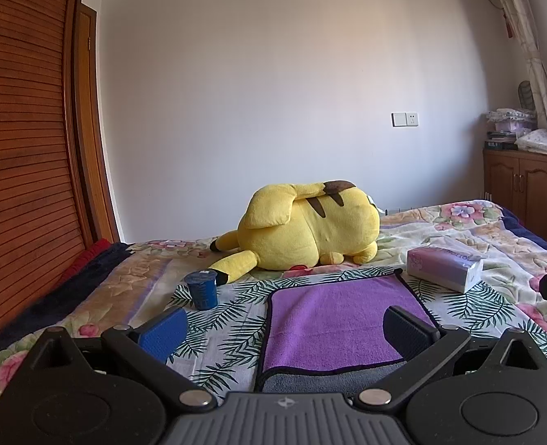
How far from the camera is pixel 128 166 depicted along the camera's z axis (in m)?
1.77

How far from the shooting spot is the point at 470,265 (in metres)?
0.48

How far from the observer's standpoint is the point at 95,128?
162.0 cm

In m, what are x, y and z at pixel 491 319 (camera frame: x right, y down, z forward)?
(0.360, 0.157, 0.391)

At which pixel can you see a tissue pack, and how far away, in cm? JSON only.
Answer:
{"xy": [443, 267], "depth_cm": 52.2}

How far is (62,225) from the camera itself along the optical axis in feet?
2.41

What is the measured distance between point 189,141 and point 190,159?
0.10m

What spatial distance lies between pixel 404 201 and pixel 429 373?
184.7 centimetres

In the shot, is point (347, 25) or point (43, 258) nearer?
point (43, 258)

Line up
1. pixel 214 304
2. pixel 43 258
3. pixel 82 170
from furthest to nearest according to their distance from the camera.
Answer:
pixel 82 170 → pixel 43 258 → pixel 214 304

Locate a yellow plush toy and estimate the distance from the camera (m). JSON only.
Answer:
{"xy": [305, 233], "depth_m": 0.757}

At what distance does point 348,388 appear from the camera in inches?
12.39

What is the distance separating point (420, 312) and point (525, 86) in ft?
6.62

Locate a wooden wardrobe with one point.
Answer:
(11, 158)

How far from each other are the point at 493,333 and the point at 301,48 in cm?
170.1

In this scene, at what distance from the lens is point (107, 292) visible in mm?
651

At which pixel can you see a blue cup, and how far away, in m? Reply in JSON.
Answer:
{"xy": [202, 289], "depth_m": 0.559}

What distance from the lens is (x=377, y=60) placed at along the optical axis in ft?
5.10

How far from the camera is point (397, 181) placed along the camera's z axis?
5.627ft

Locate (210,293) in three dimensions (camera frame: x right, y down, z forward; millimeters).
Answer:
(-122, 136, 571)

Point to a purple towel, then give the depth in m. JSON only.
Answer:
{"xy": [337, 318], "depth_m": 0.483}

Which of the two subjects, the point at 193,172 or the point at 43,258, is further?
the point at 193,172
